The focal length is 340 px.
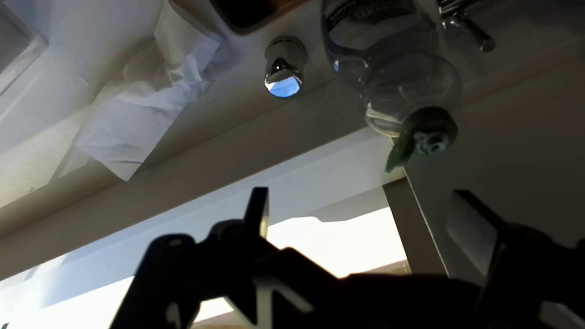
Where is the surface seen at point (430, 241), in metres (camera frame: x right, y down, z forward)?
(0.138, 0.077, 0.342)

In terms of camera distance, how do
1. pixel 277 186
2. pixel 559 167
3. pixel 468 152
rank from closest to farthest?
1. pixel 559 167
2. pixel 468 152
3. pixel 277 186

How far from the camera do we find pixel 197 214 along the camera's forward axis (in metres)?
0.41

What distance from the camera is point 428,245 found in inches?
13.47

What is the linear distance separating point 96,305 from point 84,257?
181mm

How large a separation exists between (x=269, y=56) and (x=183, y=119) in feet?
0.48

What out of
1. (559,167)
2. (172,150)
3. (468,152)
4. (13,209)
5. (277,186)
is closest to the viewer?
(559,167)

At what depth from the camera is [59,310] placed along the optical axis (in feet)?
1.88

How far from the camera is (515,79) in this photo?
30.6 centimetres

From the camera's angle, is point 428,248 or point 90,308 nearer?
point 428,248

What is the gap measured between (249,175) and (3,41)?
0.840ft

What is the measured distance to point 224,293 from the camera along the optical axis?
0.12 meters

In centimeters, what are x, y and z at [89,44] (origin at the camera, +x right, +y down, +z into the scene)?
(-21.7, -12.8, 35.4)

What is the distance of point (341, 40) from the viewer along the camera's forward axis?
0.851 feet

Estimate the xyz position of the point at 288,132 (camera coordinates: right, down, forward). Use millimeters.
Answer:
(-8, -38, 385)

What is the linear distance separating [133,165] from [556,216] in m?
0.43

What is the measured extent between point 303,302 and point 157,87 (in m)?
0.33

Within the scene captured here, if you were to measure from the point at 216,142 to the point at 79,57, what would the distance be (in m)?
0.17

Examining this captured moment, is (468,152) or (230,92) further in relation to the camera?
(230,92)

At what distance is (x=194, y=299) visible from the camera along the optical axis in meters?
0.11

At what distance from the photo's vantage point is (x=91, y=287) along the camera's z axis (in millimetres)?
519

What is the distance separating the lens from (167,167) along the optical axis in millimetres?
461

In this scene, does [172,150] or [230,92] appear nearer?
[230,92]
